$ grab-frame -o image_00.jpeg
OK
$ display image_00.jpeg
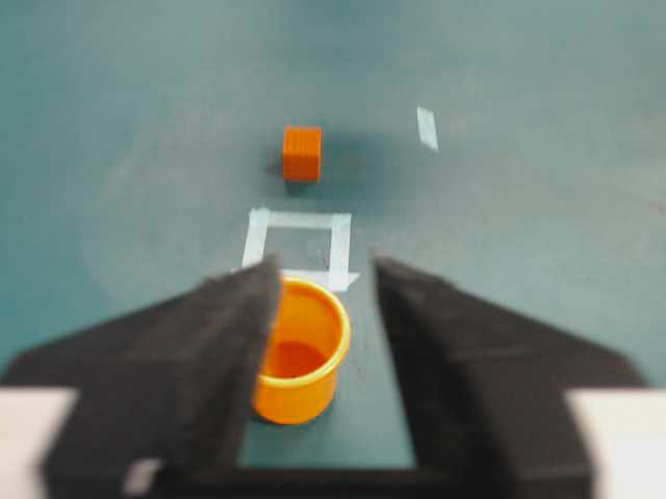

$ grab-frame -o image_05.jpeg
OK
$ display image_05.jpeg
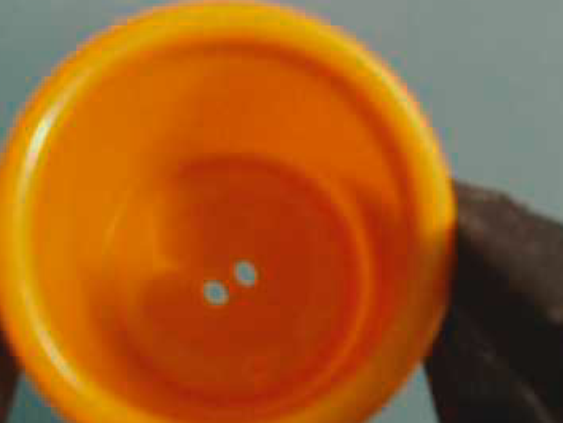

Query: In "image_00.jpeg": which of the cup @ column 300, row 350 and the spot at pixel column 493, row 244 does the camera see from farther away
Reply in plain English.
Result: When the cup @ column 300, row 350 and the spot at pixel column 493, row 244 are compared by camera distance, the farther is the spot at pixel column 493, row 244.
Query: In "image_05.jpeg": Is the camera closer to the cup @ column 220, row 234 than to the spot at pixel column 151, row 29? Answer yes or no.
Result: No
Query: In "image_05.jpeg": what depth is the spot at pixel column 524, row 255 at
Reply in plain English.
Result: From where the picture was taken, the spot at pixel column 524, row 255 is about 0.105 metres away.
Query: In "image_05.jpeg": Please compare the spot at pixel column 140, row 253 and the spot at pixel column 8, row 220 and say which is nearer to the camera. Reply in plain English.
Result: When the spot at pixel column 140, row 253 and the spot at pixel column 8, row 220 are compared by distance to the camera, the closer is the spot at pixel column 8, row 220.
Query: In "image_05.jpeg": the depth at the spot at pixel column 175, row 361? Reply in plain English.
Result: The camera sees the spot at pixel column 175, row 361 at a depth of 0.154 metres.
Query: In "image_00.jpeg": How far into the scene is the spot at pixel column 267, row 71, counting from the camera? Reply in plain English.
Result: The camera is separated from the spot at pixel column 267, row 71 by 0.521 metres.
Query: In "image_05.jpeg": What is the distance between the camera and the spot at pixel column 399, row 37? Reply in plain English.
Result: As far as I can tell, the spot at pixel column 399, row 37 is 0.231 metres from the camera.
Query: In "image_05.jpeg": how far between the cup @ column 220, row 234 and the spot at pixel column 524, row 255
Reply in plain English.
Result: As the crow flies, the cup @ column 220, row 234 to the spot at pixel column 524, row 255 is 0.063 metres.
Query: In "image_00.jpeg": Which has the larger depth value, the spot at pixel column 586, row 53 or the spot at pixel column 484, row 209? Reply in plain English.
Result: For the spot at pixel column 586, row 53 versus the spot at pixel column 484, row 209, the deeper object is the spot at pixel column 586, row 53.
